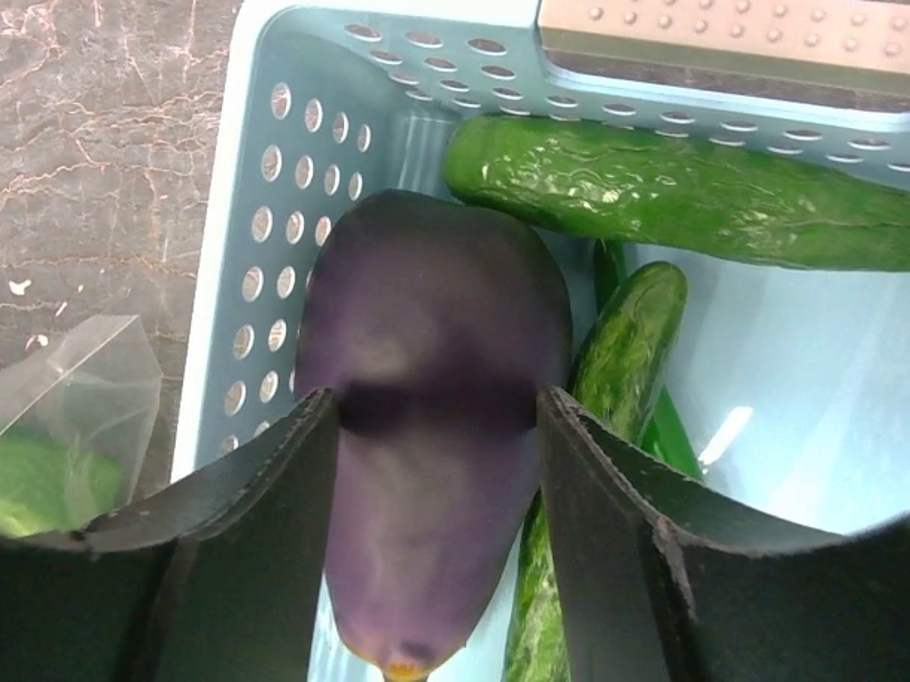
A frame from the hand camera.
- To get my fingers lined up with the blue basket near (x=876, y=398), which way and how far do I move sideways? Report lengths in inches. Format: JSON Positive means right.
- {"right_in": 5.1}
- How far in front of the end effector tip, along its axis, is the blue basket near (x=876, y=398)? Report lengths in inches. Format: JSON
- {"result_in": 0.9}
